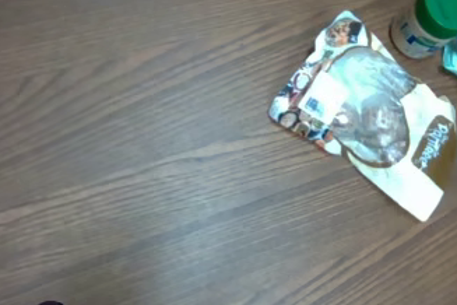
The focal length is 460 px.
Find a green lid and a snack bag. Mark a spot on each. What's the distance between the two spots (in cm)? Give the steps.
Green lid: pixel (445, 2), depth ~ 50.7 cm
Snack bag: pixel (351, 104), depth ~ 50.6 cm
Offset across the image ~ 15.6 cm
Depth offset = 50.7 - 50.6 = 0.1 cm
Straight-line distance = sqrt(offset across the image**2 + depth offset**2) = sqrt(15.6**2 + 0.1**2) = 15.6 cm
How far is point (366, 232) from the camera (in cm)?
52.2
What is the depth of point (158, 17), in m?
0.501
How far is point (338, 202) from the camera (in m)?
0.519
